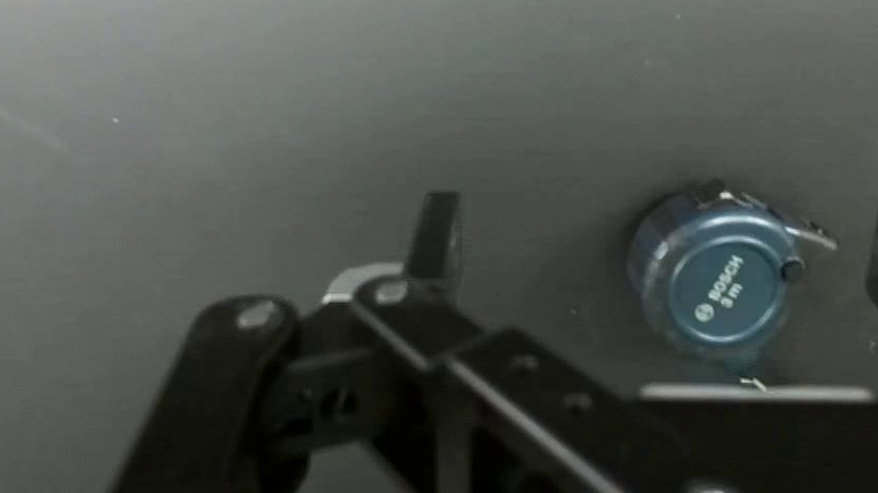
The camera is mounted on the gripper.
the tape at column 725, row 285 width estimate (metres) = 0.061
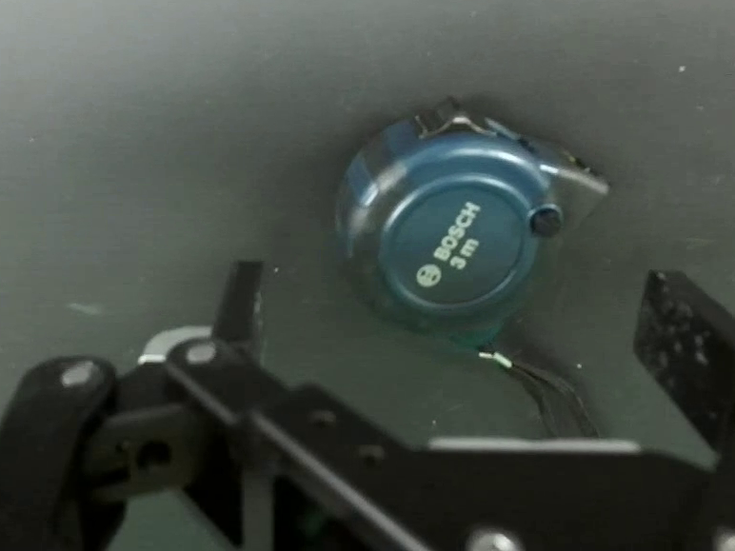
the blue measuring tape at column 459, row 242 width estimate (metres) = 0.060
